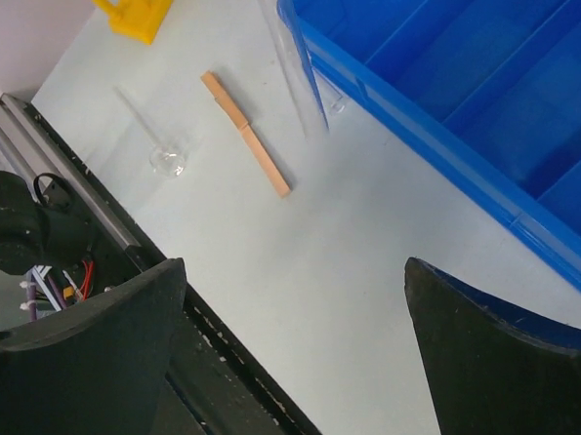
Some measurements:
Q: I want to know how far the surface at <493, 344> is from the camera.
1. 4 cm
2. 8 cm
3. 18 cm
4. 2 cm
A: 2
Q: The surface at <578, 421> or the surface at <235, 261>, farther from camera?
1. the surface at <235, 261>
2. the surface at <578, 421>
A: 1
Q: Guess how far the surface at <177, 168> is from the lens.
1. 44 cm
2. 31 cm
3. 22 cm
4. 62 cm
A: 1
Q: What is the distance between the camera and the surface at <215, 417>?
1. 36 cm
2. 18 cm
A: 1
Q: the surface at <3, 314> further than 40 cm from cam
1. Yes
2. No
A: 1
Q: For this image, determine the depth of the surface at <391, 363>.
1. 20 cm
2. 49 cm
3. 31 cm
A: 3
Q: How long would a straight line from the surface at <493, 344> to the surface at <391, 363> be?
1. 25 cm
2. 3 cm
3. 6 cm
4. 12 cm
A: 1
